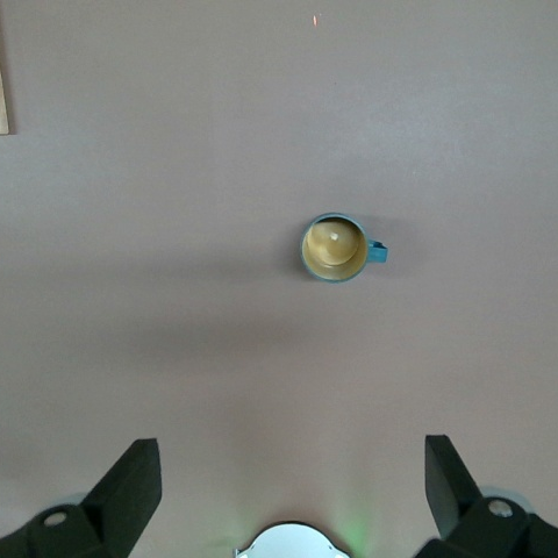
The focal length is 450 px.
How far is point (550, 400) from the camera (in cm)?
66.9
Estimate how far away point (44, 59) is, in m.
0.590
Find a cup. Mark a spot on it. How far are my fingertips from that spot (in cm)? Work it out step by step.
Where the fingertips would meet: at (293, 444), depth: about 16.4 cm
Cup: at (338, 249), depth: about 62.1 cm
Ahead = object depth - fingertip depth = 62.1 - 16.4 = 45.7 cm
Right of the fingertips: about 3.3 cm
Down from the fingertips: about -10.3 cm
Total distance = sqrt(ahead^2 + right^2 + down^2) = sqrt(45.7^2 + 3.3^2 + (-10.3)^2) = 47.0 cm
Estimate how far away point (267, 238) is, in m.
0.631
